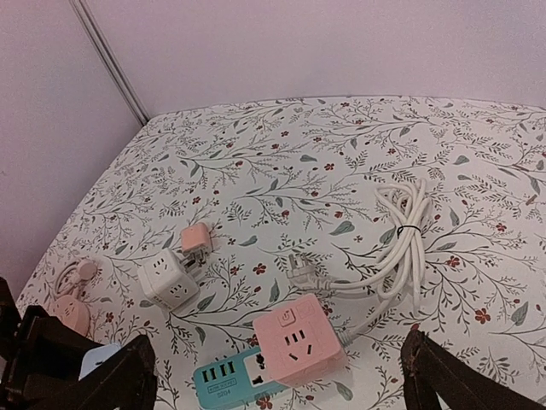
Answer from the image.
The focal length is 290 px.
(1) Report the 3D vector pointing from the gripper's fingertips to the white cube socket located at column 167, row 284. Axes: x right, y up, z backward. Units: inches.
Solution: [-5.2, -1.8, -9.4]
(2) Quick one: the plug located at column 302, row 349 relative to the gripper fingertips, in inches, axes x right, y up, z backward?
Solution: [0.8, -2.3, -4.3]
